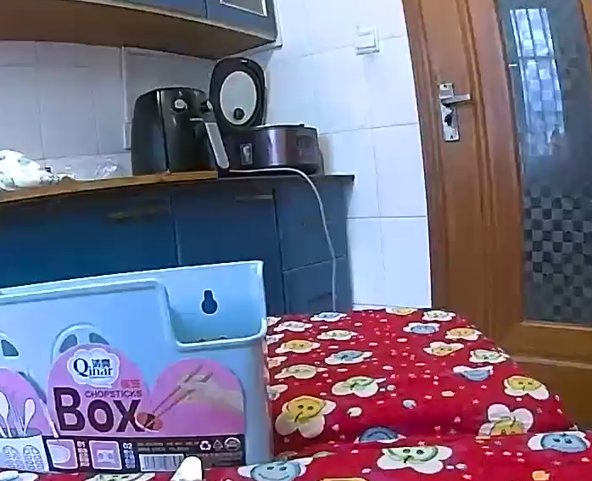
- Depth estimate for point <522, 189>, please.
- 1.43 m.
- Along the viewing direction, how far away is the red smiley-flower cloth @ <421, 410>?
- 0.32 m.
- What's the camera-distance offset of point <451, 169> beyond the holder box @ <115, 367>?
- 1.27 m.
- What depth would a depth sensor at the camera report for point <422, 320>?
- 0.55 m.
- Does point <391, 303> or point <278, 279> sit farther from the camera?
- Point <391, 303>.
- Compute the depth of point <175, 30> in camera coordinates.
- 1.55 m.
